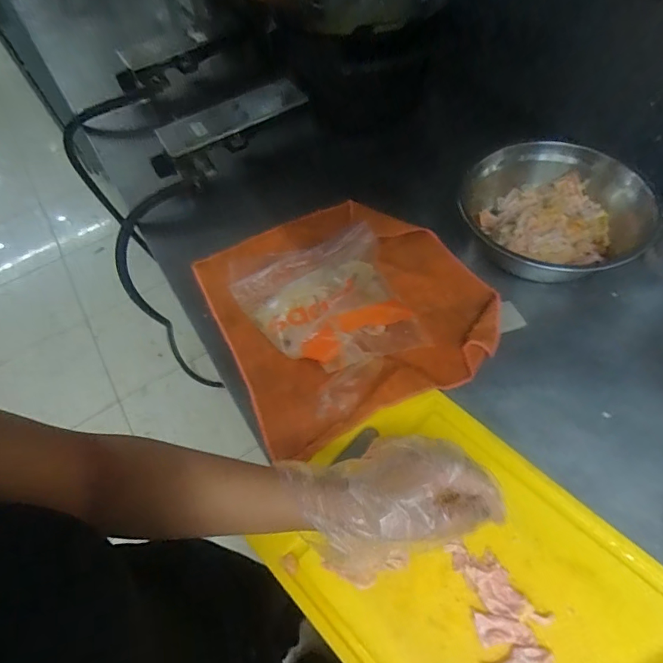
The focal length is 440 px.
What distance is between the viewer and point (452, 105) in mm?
780

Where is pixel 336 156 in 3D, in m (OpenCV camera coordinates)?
(0.009, -0.337, 0.827)

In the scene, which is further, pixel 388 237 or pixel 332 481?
pixel 388 237

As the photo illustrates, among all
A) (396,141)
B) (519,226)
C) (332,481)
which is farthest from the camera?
(396,141)

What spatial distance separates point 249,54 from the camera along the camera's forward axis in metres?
0.83

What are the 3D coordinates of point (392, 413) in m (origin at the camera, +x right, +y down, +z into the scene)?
(0.067, 0.088, 0.476)

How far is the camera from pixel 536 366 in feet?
1.64

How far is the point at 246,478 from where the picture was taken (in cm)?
33.9

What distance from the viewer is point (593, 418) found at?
46.7 centimetres

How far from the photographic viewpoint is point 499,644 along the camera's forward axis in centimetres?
36.0

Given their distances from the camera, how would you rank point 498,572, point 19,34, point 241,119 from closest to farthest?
point 498,572 < point 241,119 < point 19,34

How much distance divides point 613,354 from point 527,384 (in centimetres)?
10.8

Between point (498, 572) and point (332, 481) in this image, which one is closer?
point (332, 481)

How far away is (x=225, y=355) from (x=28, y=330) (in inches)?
61.13

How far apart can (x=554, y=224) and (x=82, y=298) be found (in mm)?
1647

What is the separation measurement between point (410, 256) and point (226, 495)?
1.291ft

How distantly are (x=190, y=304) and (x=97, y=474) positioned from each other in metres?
0.36

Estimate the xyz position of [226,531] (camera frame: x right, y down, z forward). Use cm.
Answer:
(-8.3, 15.8, 35.1)

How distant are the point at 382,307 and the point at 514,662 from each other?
31.8cm

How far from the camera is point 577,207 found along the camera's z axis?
59.6 centimetres

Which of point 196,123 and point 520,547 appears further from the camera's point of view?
point 196,123

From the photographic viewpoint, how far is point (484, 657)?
358mm

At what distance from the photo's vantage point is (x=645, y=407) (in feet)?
1.53
